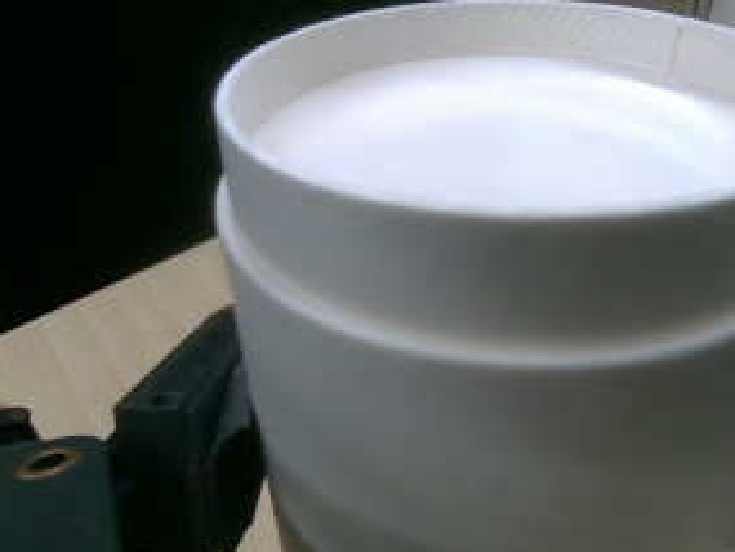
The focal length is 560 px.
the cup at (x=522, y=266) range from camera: 0.040 metres
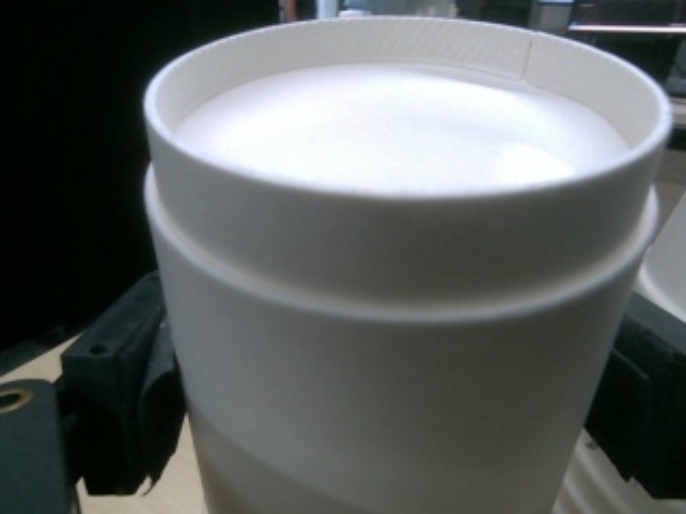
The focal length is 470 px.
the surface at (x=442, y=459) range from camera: 0.055 metres
